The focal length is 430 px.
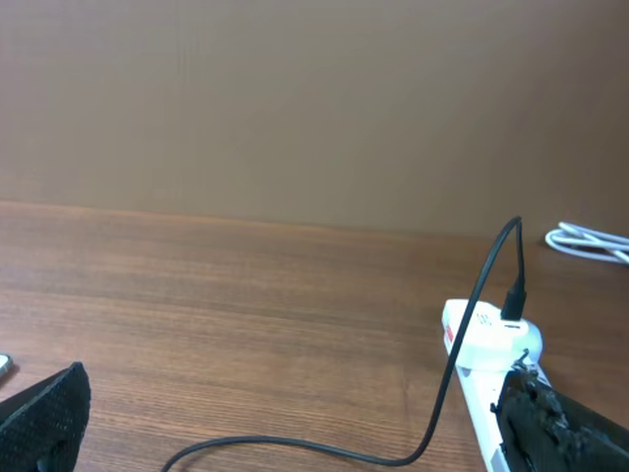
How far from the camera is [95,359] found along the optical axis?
35.5cm

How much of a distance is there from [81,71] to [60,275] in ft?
0.950

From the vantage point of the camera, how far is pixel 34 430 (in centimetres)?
7.3

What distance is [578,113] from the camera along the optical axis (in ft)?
1.851

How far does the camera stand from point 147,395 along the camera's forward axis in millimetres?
326

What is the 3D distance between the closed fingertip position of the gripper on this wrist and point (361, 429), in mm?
247

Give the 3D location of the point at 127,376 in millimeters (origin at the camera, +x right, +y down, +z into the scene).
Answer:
(-154, 116, 341)

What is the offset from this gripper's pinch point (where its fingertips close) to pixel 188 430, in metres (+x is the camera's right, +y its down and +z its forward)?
(-0.086, 0.105, 0.205)

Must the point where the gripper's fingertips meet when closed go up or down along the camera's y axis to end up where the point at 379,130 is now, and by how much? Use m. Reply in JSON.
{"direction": "up", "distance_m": 0.179}

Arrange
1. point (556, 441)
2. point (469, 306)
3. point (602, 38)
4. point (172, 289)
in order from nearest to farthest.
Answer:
point (556, 441) → point (469, 306) → point (172, 289) → point (602, 38)

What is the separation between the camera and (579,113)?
0.564 metres

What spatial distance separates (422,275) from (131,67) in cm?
47.1

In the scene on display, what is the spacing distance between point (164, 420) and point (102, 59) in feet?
1.584

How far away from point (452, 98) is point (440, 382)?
37.0 centimetres

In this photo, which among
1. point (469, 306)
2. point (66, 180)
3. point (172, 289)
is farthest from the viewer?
point (66, 180)

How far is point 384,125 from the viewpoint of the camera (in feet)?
1.904

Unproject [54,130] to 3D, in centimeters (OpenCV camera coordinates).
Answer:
(-38.2, -15.5, 60.2)

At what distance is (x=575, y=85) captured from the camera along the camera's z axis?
21.62 inches

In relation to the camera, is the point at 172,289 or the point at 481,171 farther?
the point at 481,171

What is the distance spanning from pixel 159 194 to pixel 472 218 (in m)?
0.471

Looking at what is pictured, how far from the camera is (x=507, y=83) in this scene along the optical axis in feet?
1.808

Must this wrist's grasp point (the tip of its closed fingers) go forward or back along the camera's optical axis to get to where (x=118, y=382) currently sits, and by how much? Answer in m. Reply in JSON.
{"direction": "forward", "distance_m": 0.240}

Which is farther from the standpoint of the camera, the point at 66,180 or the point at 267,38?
the point at 66,180

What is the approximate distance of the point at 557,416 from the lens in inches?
3.03

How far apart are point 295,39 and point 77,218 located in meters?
0.403

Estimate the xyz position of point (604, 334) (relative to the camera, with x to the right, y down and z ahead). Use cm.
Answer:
(29.8, 10.2, 44.7)
